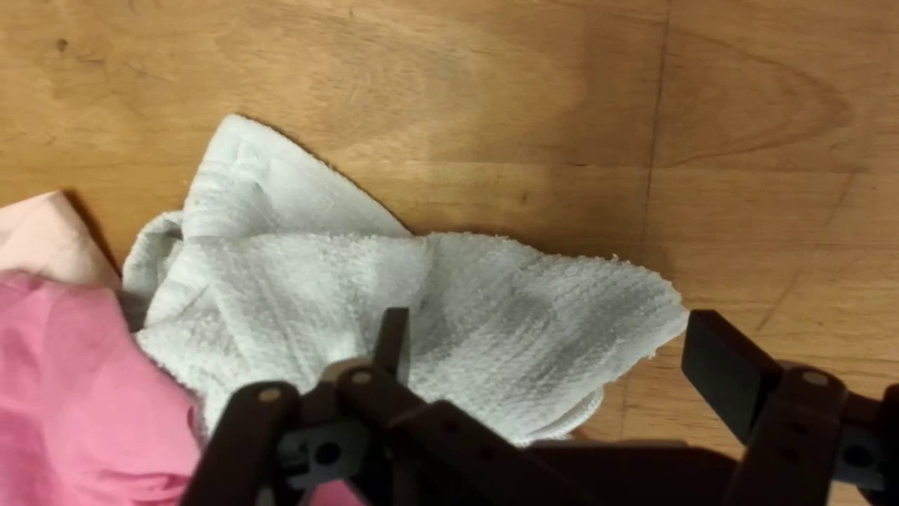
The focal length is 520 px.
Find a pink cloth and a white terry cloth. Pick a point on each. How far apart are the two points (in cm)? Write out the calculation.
Pink cloth: pixel (98, 445), depth ≈ 18.6 cm
White terry cloth: pixel (270, 271), depth ≈ 19.0 cm
Offset across the image ≈ 8.7 cm
Depth offset = 19.0 - 18.6 = 0.4 cm
Total distance = sqrt(offset across the image^2 + depth offset^2) = sqrt(8.7^2 + 0.4^2) = 8.7 cm
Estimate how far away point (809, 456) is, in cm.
8.4
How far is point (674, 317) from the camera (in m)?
0.19
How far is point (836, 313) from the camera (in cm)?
21.4
